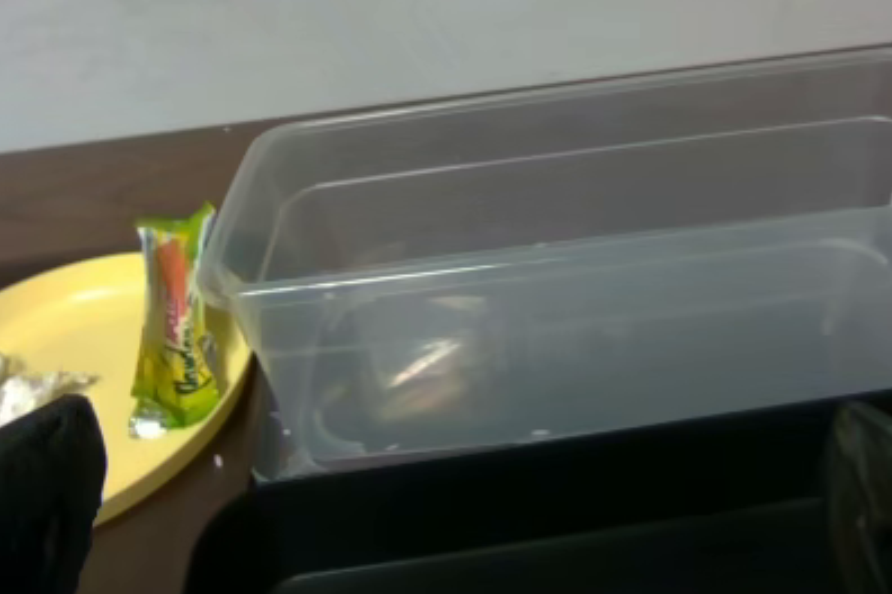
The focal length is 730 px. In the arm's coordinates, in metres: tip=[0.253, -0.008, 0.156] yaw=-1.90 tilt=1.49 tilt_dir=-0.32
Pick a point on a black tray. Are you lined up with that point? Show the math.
Black tray: at (640, 516)
Where the gripper would land, going straight down: below the image
Offset right in the image: about 0.042 m
Offset up in the image: about 0.105 m
Image right, in the arm's axes = (cos(yaw), sin(yaw)) = (cos(-1.90), sin(-1.90)) = (-0.323, -0.946)
Image up, in the arm's axes = (-sin(yaw), cos(yaw)) = (0.946, -0.323)
Move = offset right * image right + offset up * image up = 0.042 * (-0.323, -0.946) + 0.105 * (0.946, -0.323) = (0.086, -0.074) m
Goal = tip + move = (0.253, -0.008) + (0.086, -0.074) = (0.339, -0.082) m
Distance to move = sqrt(0.086^2 + (-0.074)^2) = 0.113 m
Lined up (within 0.02 m)? 0.113 >= 0.02, so no
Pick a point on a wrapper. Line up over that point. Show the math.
Wrapper: at (172, 331)
Where the gripper would land, going straight down: below the image
Offset right in the image: about -0.158 m
Offset up in the image: about 0.207 m
Image right, in the arm's axes = (cos(yaw), sin(yaw)) = (cos(-1.90), sin(-1.90)) = (-0.323, -0.946)
Image up, in the arm's axes = (-sin(yaw), cos(yaw)) = (0.946, -0.323)
Move = offset right * image right + offset up * image up = -0.158 * (-0.323, -0.946) + 0.207 * (0.946, -0.323) = (0.247, 0.083) m
Goal = tip + move = (0.253, -0.008) + (0.247, 0.083) = (0.500, 0.075) m
Distance to move = sqrt(0.247^2 + 0.083^2) = 0.261 m
Lined up already (within 0.02 m)? 0.261 >= 0.02, so no
